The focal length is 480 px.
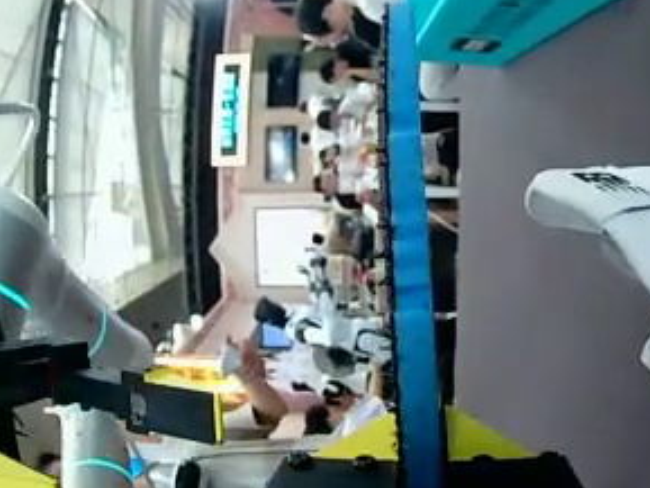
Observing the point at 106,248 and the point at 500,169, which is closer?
the point at 500,169

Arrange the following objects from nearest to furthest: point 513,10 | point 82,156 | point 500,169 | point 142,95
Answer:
point 513,10 < point 500,169 < point 82,156 < point 142,95

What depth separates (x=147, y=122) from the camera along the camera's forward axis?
6.670m

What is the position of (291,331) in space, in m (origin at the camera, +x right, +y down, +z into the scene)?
(-0.239, 0.591, 3.184)

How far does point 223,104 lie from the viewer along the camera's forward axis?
687.6 cm

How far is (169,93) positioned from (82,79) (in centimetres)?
150.4

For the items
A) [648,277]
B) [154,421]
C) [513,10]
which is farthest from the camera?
[513,10]

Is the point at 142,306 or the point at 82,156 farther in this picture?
the point at 142,306

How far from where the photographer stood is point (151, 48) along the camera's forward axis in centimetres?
625.0

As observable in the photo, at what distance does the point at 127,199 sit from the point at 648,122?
730.1 centimetres

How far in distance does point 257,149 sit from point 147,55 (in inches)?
88.33

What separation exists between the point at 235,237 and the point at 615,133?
274.12 inches

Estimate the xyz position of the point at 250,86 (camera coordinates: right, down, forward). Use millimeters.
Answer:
(-1169, -2303, 6732)

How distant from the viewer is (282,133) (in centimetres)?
679.6

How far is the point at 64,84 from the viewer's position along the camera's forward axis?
5756mm

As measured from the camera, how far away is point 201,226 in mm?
7485

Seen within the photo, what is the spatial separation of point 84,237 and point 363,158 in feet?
16.828

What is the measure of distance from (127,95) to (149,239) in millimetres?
2272

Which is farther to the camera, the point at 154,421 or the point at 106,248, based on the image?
the point at 106,248

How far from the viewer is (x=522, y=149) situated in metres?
0.548

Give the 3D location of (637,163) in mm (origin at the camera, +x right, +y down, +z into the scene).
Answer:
(244, -65, 310)

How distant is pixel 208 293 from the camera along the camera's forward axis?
7.633 m

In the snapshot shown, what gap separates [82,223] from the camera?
243.21 inches
